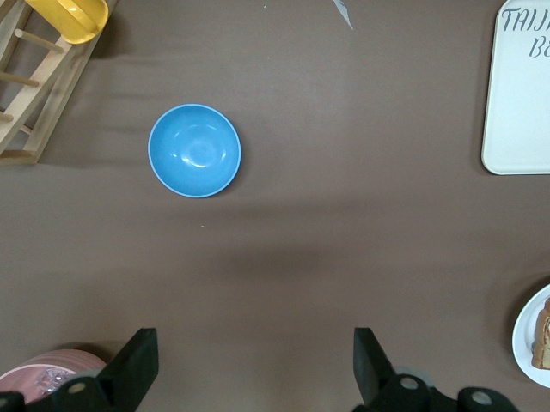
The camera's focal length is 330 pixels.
Question: Compute the distance between the fingertips and the blue bowl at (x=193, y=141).
Answer: 40.6 cm

